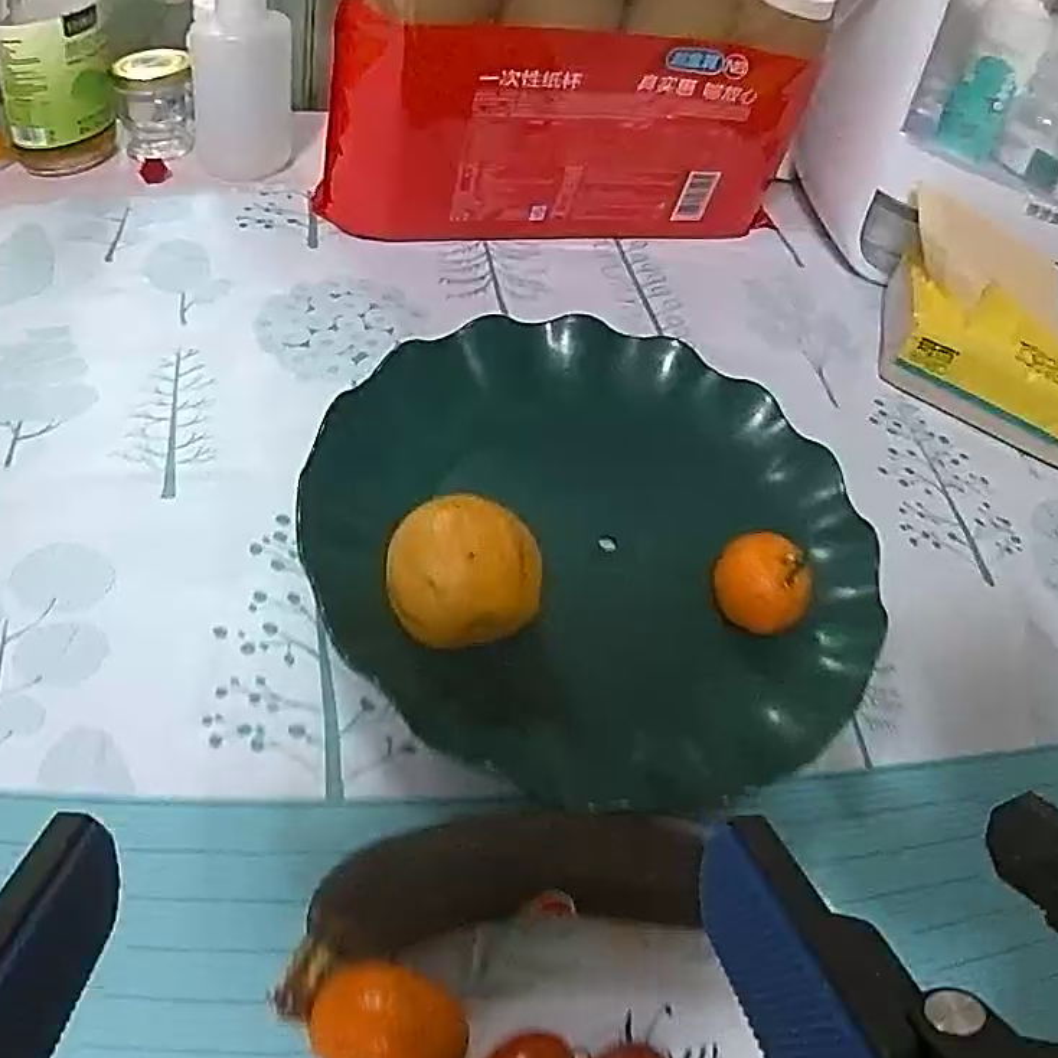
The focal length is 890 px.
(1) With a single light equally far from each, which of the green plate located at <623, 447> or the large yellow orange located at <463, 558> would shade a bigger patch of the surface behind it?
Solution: the green plate
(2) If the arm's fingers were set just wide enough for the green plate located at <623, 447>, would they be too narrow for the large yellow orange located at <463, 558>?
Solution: no
